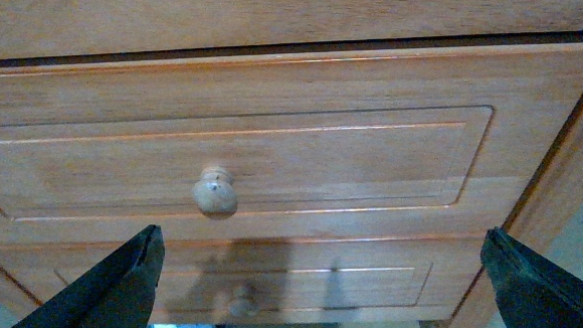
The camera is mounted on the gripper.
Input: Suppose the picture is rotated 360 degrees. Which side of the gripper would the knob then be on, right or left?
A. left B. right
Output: A
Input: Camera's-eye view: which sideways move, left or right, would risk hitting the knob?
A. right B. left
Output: B
